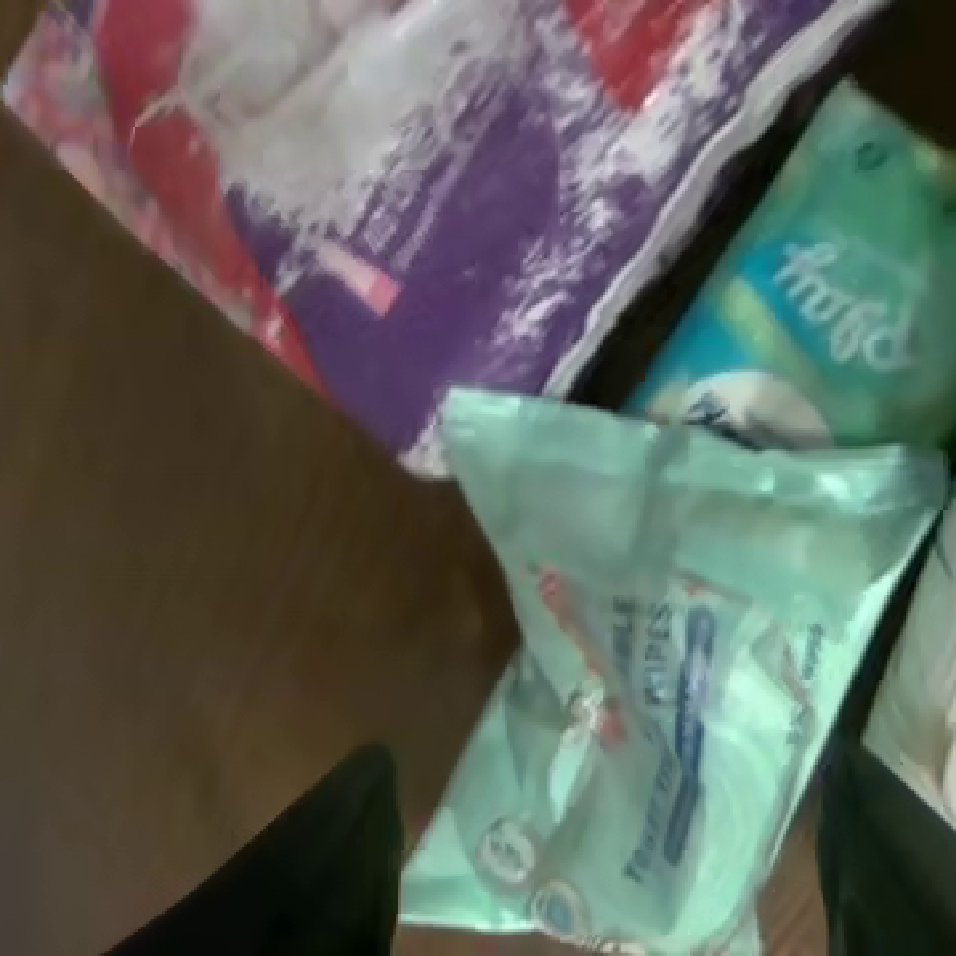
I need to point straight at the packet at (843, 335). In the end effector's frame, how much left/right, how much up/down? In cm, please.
4.1 cm to the right; 3.2 cm up.

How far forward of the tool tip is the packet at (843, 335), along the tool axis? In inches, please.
~2.7 in.

